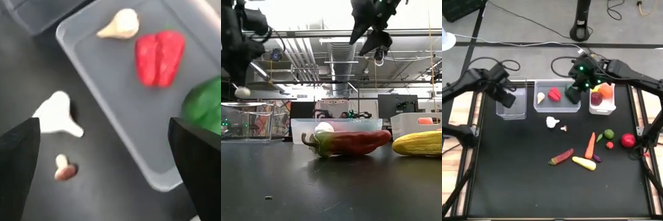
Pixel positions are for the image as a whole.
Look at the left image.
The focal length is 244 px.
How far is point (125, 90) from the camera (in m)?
0.37
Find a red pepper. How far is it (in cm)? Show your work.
Location: (160, 57)
Endpoints: (160, 31), (160, 86)
Span in pixels = 86 - 31 = 55 px
Actual span: about 7.3 cm
Distance from the camera = focal length * actual span / span in pixels = 244 * 7.3 / 55 = 32.4 cm
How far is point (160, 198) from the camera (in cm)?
33.1
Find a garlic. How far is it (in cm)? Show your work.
Location: (120, 25)
Endpoints: (112, 19), (130, 37)
Span in pixels = sqrt((130 - 112)^2 + (37 - 19)^2) = 25 px
Actual span: about 3.9 cm
Distance from the camera = focal length * actual span / span in pixels = 244 * 3.9 / 25 = 38.1 cm
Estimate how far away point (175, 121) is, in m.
0.10
